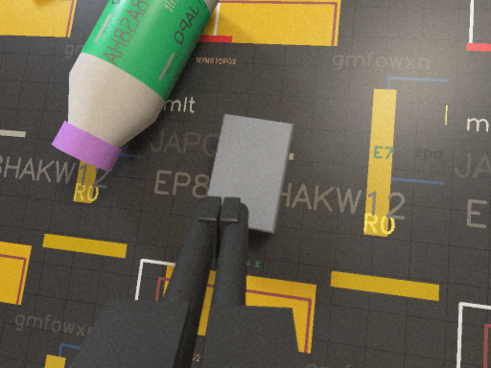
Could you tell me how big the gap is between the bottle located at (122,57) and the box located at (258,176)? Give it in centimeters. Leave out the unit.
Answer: 3.3
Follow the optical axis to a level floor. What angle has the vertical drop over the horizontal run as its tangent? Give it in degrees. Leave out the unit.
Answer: 79
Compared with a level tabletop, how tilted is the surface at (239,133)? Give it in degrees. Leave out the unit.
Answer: 0
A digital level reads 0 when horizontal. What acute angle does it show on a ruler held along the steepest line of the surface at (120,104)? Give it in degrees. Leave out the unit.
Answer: 49
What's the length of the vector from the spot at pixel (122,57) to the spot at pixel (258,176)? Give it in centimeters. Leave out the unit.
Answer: 8.3
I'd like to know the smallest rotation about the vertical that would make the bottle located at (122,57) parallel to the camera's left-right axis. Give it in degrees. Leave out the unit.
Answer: 63
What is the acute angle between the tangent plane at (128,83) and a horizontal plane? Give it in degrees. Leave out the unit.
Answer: 40
